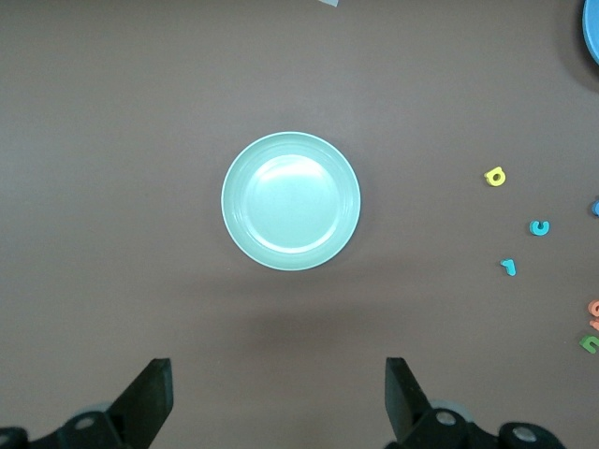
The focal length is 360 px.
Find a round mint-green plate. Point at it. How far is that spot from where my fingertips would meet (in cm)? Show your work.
Where the fingertips would meet: at (279, 365), depth ≈ 16.4 cm
Round mint-green plate: at (290, 200), depth ≈ 53.3 cm
Forward = object depth - fingertip depth = 53.3 - 16.4 = 36.9 cm
Right of the fingertips ≈ -0.7 cm
Down from the fingertips ≈ -10.3 cm
Total distance = √(forward² + right² + down²) = √(36.9² + (-0.7)² + (-10.3)²) = 38.3 cm
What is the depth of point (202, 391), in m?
0.568
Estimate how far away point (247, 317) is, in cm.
55.6
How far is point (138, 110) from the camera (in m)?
0.527
